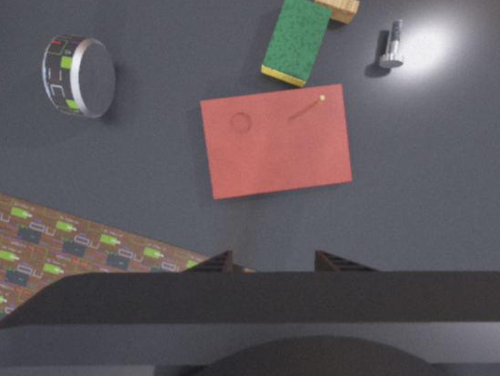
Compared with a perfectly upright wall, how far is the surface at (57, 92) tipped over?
53 degrees

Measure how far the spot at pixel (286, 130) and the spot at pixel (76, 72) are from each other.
23.3 cm

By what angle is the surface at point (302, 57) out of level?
0 degrees

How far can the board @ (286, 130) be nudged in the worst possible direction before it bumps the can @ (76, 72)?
11.1 cm

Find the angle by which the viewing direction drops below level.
85 degrees

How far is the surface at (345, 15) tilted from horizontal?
89 degrees

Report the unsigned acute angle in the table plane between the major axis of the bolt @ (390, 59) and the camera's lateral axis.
82 degrees

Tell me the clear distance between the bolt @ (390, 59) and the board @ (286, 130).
5.8 cm

